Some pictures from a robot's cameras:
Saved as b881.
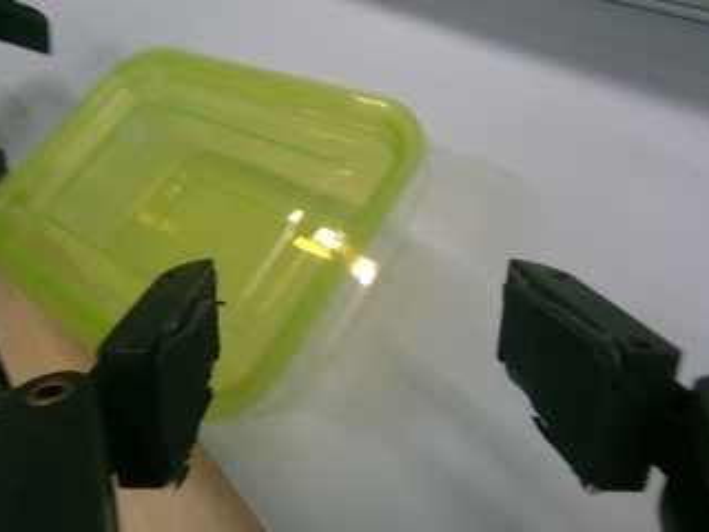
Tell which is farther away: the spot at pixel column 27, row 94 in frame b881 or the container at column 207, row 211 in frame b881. The spot at pixel column 27, row 94 in frame b881.
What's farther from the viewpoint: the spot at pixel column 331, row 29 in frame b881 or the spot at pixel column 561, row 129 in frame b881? The spot at pixel column 331, row 29 in frame b881.
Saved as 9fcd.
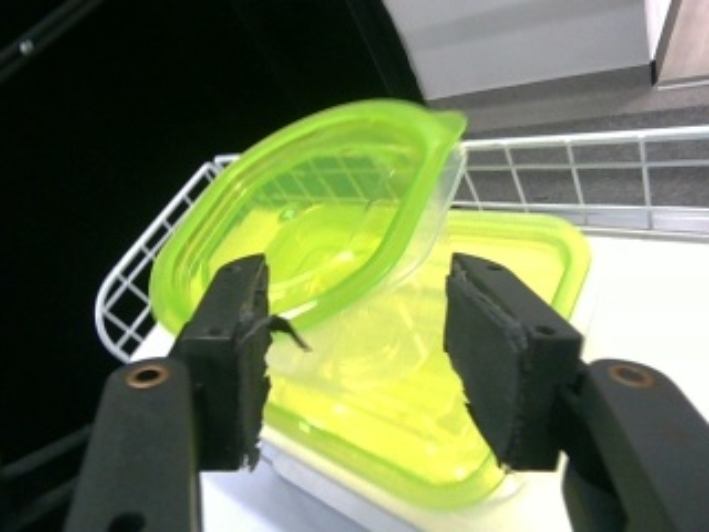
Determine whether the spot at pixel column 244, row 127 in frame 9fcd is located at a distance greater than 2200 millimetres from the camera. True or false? False.
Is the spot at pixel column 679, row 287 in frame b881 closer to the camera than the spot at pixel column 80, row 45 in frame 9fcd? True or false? True.
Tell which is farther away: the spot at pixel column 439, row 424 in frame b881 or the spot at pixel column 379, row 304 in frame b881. The spot at pixel column 379, row 304 in frame b881.
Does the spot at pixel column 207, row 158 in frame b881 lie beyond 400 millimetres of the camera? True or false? False.
